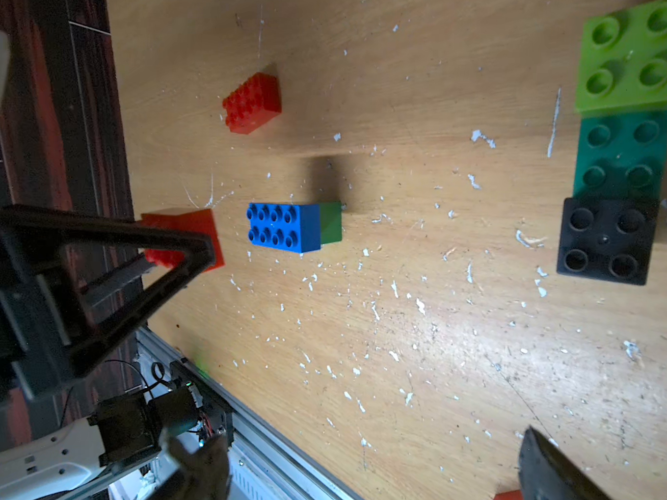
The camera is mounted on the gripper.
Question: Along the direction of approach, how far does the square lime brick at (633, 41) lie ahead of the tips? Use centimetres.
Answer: 7.7 centimeters

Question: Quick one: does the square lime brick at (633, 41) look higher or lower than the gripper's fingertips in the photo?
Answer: higher

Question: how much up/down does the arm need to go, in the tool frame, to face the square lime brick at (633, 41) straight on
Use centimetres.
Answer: 10.2 centimeters up

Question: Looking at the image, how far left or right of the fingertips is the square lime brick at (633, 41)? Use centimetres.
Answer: 9.5 centimeters to the right

